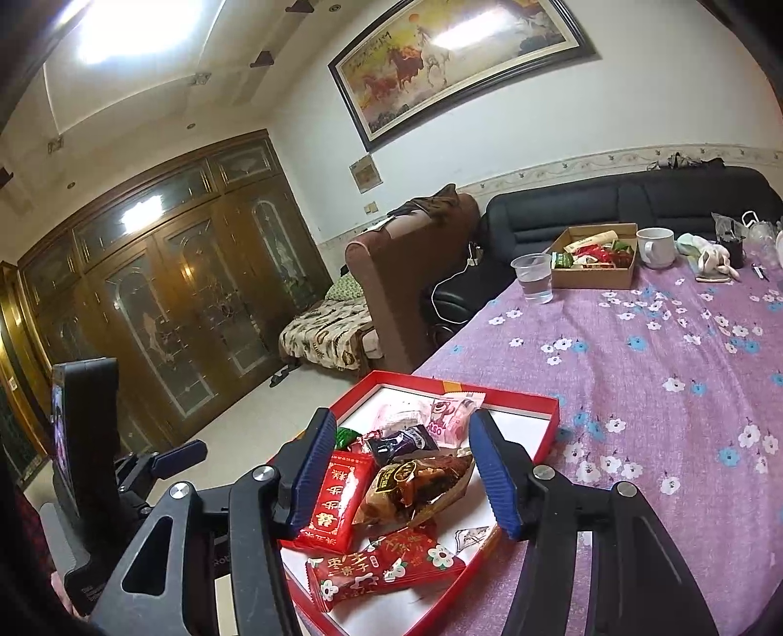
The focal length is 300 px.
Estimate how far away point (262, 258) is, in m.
2.884
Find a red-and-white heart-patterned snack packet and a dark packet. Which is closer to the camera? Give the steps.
Red-and-white heart-patterned snack packet: at (401, 559), depth ≈ 15.2 cm
Dark packet: at (414, 438), depth ≈ 26.7 cm
Compare the depths: 15.2 < 26.7
Closer: red-and-white heart-patterned snack packet
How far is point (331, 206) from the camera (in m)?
2.885
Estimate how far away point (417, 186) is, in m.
2.115
